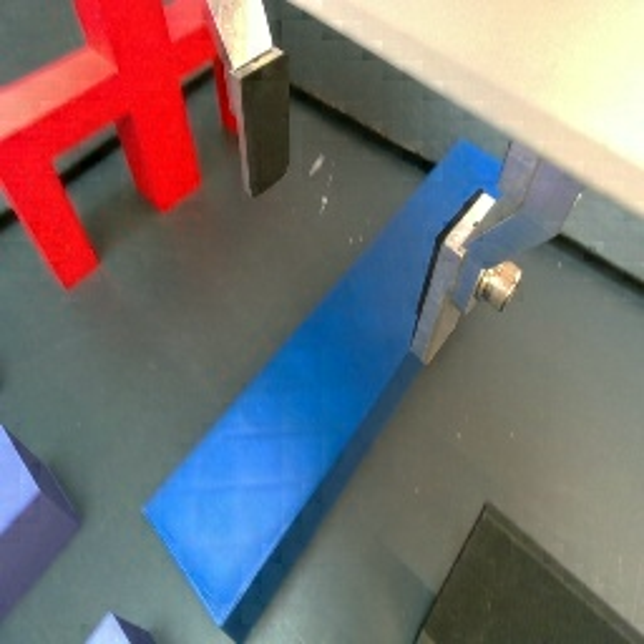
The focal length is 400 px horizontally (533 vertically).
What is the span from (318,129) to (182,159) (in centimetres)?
9.8

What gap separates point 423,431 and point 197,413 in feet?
0.33

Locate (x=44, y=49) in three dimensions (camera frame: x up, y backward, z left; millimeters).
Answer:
(131, -247, 171)

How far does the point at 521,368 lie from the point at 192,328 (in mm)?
162

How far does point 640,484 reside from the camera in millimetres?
161

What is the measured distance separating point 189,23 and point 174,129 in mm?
42

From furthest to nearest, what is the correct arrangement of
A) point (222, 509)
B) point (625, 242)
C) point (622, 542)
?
point (625, 242), point (622, 542), point (222, 509)

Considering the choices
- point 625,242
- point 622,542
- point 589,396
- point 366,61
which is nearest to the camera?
point 622,542

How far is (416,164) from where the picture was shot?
26.0cm

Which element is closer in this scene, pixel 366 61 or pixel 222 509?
pixel 222 509

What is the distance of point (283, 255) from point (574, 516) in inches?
6.43

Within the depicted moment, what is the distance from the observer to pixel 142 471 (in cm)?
16.5

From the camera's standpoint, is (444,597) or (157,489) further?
(157,489)

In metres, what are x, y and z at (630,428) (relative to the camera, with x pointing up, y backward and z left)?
(-0.035, -0.172, -0.139)

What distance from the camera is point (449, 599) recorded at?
0.13m

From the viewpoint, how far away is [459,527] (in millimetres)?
154

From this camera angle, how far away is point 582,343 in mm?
194

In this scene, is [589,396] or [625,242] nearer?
[589,396]

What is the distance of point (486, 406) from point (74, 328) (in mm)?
204

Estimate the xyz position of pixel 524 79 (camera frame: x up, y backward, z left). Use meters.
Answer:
(0.027, -0.057, -0.031)

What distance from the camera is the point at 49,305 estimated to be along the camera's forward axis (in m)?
0.21

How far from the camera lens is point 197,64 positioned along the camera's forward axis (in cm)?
21.7

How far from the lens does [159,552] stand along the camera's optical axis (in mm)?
150
